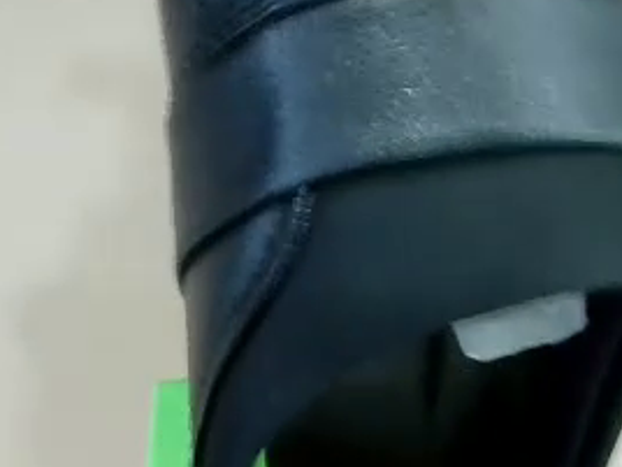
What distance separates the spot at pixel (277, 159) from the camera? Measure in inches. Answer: about 3.7 inches
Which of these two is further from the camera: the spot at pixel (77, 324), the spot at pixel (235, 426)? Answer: the spot at pixel (77, 324)
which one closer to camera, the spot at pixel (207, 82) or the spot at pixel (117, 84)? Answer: the spot at pixel (207, 82)
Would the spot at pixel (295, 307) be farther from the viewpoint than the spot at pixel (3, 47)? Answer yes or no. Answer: no
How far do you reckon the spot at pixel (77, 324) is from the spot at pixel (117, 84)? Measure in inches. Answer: about 4.3 inches
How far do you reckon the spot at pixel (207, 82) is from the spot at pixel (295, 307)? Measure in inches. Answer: about 1.1 inches
